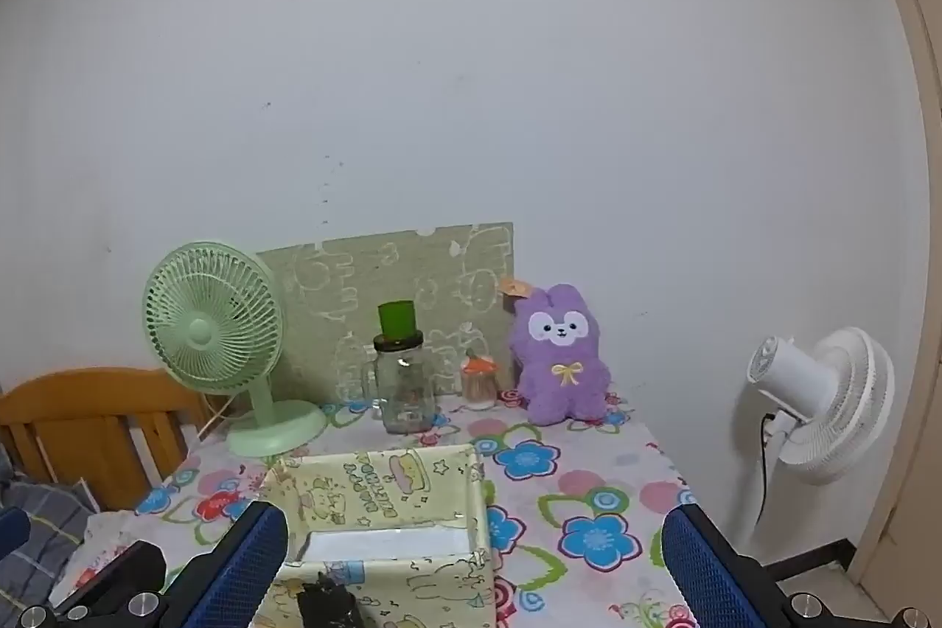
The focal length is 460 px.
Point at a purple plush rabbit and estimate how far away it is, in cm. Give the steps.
Position in the image: (562, 355)
Edges: (515, 363), (598, 350)
Apparent size = sqrt((598 - 515)^2 + (363 - 350)^2) = 84 px
Actual size ≈ 12.7 cm
Depth = focal length * actual size / apparent size = 460 * 12.7 / 84 = 69.5 cm
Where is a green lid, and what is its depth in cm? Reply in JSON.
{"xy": [396, 320], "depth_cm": 61.7}
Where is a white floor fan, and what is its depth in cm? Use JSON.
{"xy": [824, 403], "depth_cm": 59.7}
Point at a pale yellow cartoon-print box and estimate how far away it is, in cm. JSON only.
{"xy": [455, 609], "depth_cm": 29.4}
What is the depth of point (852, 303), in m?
0.75
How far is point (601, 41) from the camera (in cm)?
58.4
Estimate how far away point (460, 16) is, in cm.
56.7
